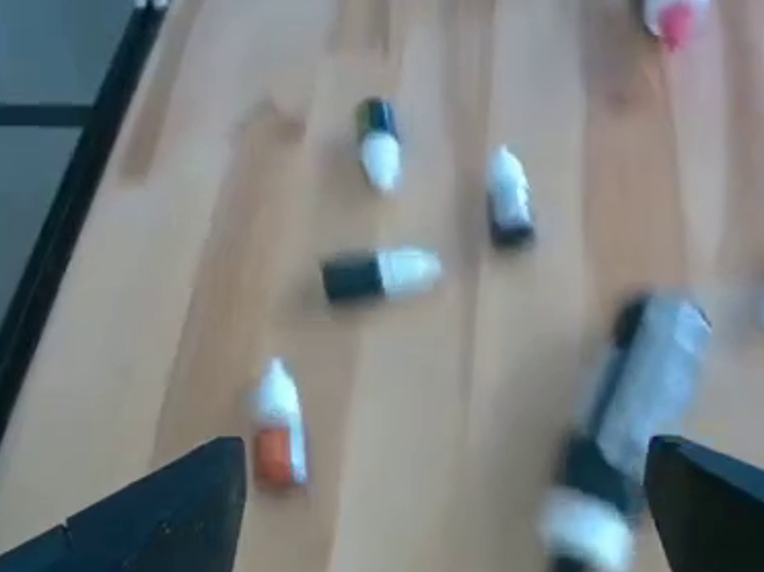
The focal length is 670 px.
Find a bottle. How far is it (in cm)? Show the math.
Location: (281, 426)
Opposite edges: (273, 358), (282, 488)
Size in the image = √((282 - 273)² + (488 - 358)²) = 130 px
Real size ≈ 5.1 cm
Distance from the camera = focal length × real size / size in the image = 670 × 5.1 / 130 = 26.3 cm
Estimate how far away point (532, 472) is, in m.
0.25
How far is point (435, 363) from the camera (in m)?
0.27
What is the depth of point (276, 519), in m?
0.25
